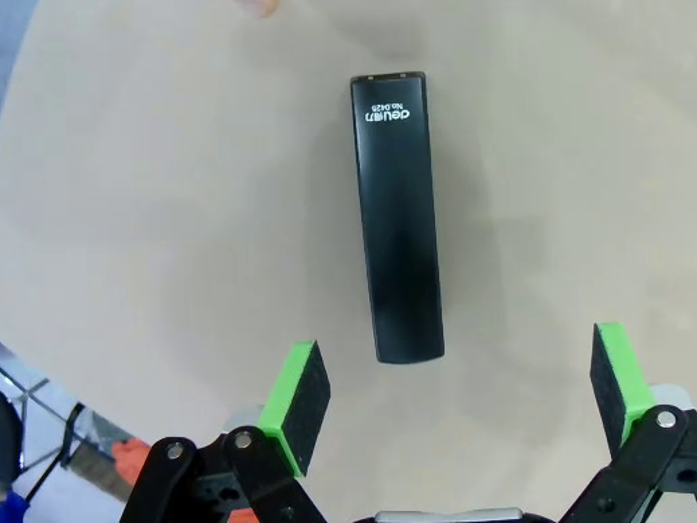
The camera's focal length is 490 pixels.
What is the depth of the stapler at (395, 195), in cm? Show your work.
Real span ~ 11.2 cm
Edge pixels: (387, 75), (407, 363)
Span in the image = sqrt((407 - 387)**2 + (363 - 75)**2) = 289 px
Depth = focal length * real span / span in the image = 490 * 11.2 / 289 = 19.0 cm
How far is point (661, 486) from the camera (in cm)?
8.7
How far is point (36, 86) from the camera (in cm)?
20.1
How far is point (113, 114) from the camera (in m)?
0.209
